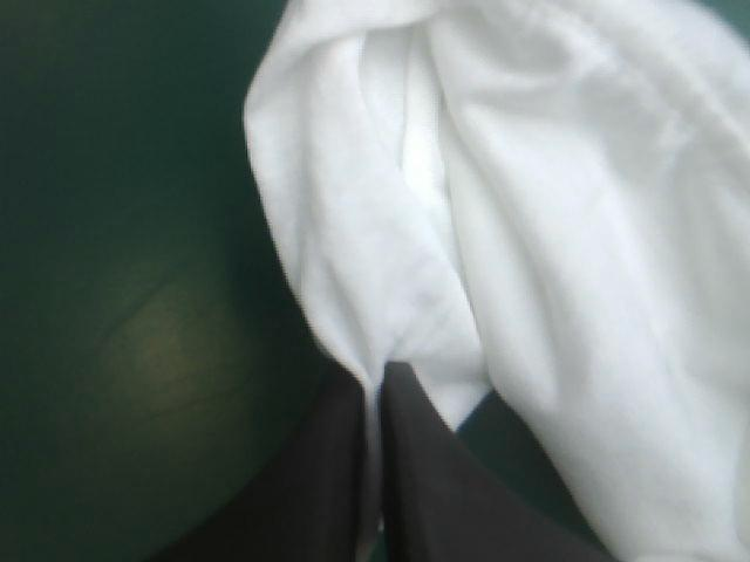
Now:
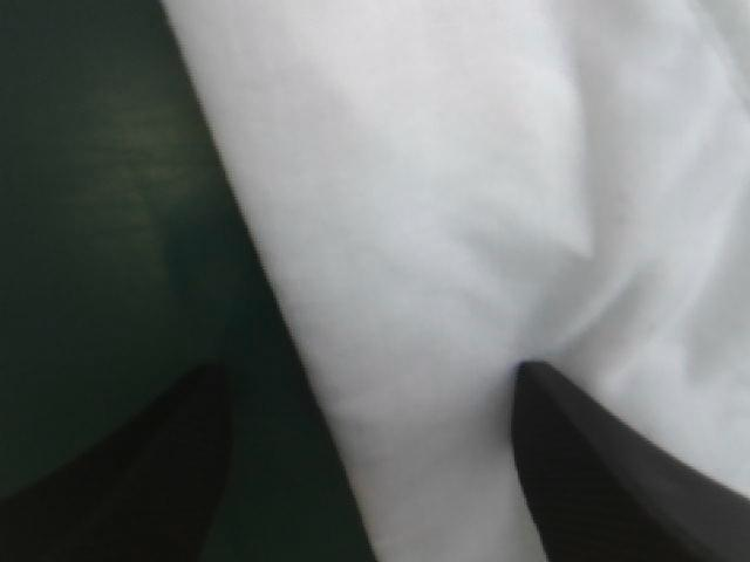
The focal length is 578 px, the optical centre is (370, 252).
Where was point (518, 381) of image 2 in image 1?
on the gripper
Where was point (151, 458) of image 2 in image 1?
on the gripper
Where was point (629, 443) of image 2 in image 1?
on the gripper
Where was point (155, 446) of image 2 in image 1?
on the gripper
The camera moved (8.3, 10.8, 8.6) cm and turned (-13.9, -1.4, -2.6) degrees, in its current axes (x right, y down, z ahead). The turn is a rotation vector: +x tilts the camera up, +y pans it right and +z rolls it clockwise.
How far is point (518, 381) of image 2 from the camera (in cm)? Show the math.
Match in image 1: it moves with the camera, so can't triangulate
Depth by eye: about 11.5 cm
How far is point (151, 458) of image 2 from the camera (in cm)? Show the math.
Match in image 1: it moves with the camera, so can't triangulate
Depth by eye: about 8.2 cm
